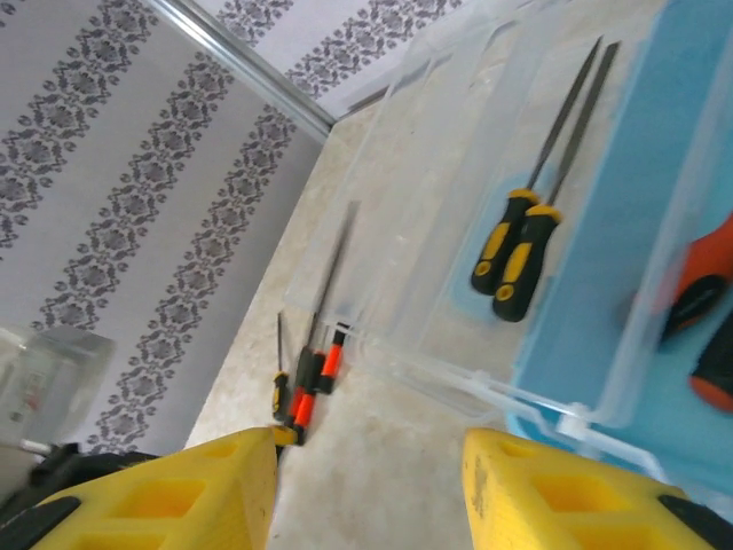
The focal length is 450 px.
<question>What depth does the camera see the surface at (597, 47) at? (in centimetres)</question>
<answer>26.6 centimetres.</answer>
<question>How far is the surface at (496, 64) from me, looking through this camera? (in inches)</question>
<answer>19.0 inches.</answer>
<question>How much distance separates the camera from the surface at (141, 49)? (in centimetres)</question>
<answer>67.4 centimetres.</answer>
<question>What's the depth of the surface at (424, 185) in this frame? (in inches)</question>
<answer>18.9 inches.</answer>
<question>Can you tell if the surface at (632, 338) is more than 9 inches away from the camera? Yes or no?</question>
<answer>No.</answer>
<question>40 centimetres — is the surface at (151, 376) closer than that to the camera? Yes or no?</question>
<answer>No.</answer>
